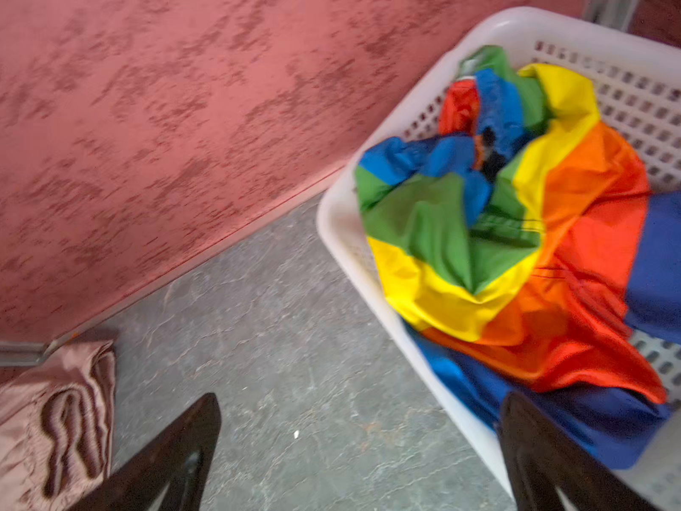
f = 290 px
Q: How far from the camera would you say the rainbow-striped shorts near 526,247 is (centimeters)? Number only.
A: 20.7
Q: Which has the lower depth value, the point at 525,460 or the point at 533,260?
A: point at 525,460
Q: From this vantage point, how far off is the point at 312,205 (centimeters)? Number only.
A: 43.4
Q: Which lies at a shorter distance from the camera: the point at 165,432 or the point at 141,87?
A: point at 165,432
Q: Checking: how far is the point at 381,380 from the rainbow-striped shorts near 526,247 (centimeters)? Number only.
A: 19.7
